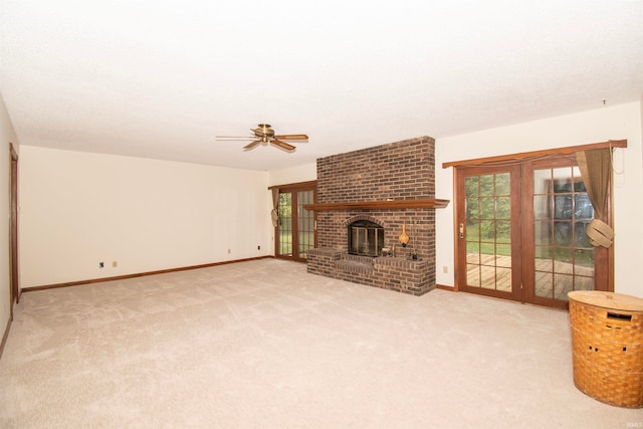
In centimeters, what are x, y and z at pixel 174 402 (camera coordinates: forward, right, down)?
(191, -97, 124)

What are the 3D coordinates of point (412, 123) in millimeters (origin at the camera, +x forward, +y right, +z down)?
(3824, 1203, -1209)

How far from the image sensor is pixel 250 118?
3518 millimetres

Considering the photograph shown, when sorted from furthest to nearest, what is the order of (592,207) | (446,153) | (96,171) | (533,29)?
(96,171), (446,153), (592,207), (533,29)

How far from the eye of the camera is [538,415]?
176 centimetres

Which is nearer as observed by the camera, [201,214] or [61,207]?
[61,207]

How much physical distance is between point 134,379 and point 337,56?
2.86m

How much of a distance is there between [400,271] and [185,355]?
10.1ft

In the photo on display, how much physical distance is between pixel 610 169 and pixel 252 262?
261 inches

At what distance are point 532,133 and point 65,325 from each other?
6.11m

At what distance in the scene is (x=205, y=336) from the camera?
293 cm

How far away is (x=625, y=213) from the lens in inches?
127

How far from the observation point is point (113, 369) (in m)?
2.32

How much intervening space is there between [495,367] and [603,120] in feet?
10.3

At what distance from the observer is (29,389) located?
2057 mm

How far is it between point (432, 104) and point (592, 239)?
238 cm

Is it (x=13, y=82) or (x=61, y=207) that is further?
(x=61, y=207)

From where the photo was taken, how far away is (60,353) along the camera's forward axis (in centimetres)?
260

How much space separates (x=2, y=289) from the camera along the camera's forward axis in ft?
9.32

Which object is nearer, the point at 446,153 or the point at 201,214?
the point at 446,153

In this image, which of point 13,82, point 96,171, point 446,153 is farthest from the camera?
point 96,171

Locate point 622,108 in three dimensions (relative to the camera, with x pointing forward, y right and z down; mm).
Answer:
(3225, 3356, -1188)

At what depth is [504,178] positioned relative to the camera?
4.05 meters
